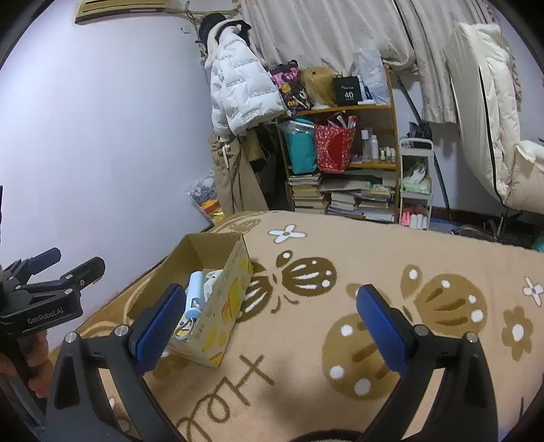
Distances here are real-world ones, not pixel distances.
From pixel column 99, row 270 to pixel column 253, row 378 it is 257 millimeters.
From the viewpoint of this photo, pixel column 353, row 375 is 227 millimeters away.
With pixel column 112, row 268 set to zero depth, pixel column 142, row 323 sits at -941 millimeters.
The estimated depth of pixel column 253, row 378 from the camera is 256 millimeters.
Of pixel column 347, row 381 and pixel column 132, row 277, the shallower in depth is pixel column 347, row 381.
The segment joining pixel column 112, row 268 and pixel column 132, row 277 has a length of 159 millimeters.
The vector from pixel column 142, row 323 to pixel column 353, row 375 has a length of 289 millimeters.
